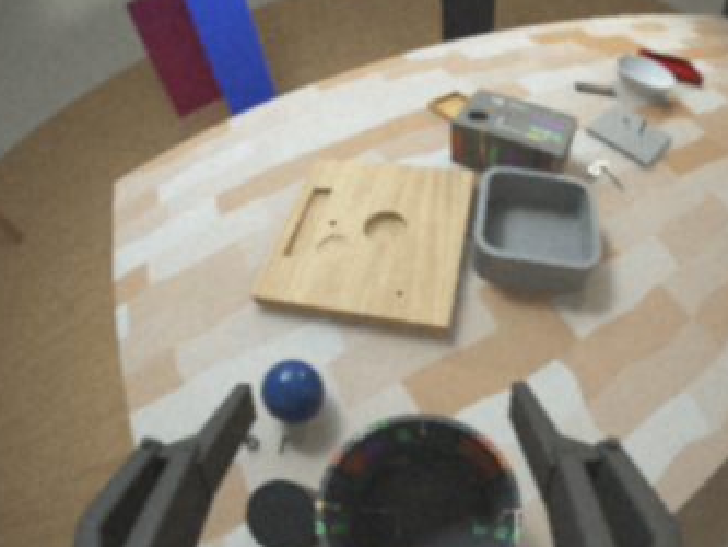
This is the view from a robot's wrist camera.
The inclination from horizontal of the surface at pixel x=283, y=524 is 0 degrees.
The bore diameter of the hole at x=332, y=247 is 1.3 inches.
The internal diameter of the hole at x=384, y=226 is 1.8 inches.
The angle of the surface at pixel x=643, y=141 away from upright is 89 degrees.
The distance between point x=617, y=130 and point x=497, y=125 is 8.9 inches.
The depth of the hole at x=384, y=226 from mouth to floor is 0.5 inches.
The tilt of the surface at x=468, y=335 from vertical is 90 degrees.
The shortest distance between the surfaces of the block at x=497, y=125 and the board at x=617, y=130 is 2.8 inches.
